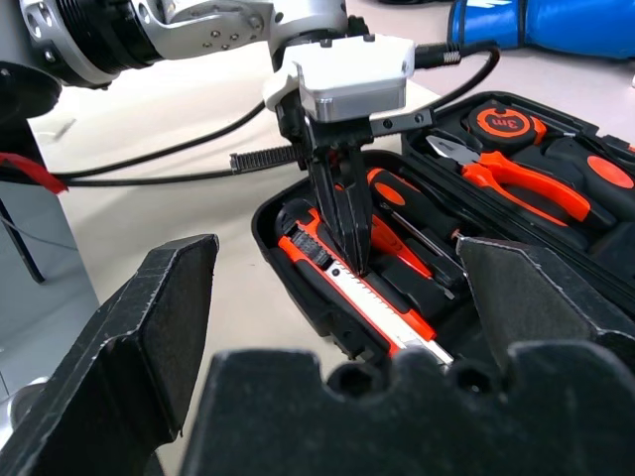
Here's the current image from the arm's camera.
Hey, which is nearer the camera, the surface at column 444, row 56 or the surface at column 453, row 25? Answer: the surface at column 444, row 56
Estimate the real-world distance between the surface at column 444, row 56 and the orange-black utility knife @ column 373, row 297. Answer: 13.6 cm
What's the depth to the surface at column 231, row 239? Answer: 30.1 cm
Tell me how far into the scene the orange-black utility knife @ column 373, row 297 sits, measured from the camera. Answer: 23.4 cm
Please give distance of the surface at column 181, row 223 from the surface at column 309, row 126. Answer: 15.9 cm
Depth to the surface at column 162, row 193, please. Answer: 33.4 cm
Distance from camera: which is greater, the surface at column 518, row 298 or the surface at column 181, row 223? Answer: the surface at column 181, row 223
From this vantage point, how far off is the surface at column 309, row 126? Answer: 19.9 cm
